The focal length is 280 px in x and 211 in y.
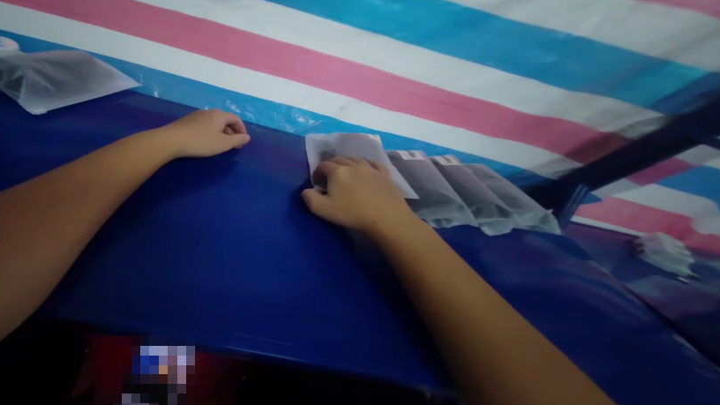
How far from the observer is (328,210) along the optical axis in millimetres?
302

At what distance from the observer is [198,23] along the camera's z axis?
293 mm

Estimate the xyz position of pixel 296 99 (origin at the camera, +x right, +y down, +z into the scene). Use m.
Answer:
(-0.100, -0.240, 0.460)

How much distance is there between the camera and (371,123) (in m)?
0.525

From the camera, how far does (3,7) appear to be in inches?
7.48

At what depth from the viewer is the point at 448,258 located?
299 millimetres

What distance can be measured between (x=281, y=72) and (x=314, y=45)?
6.9 cm

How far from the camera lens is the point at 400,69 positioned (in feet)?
1.428

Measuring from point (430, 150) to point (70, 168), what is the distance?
0.594 meters

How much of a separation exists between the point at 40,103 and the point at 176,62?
0.241m

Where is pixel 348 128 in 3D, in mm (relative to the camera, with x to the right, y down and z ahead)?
(-16, -179, 517)

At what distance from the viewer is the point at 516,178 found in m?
0.650

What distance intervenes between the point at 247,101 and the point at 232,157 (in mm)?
165

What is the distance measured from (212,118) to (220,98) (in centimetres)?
20.4

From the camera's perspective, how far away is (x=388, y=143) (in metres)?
0.582

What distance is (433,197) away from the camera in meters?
0.422

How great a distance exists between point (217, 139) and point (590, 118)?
0.593 metres

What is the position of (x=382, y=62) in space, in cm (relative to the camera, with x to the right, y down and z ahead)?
(4.1, -28.0, 41.7)
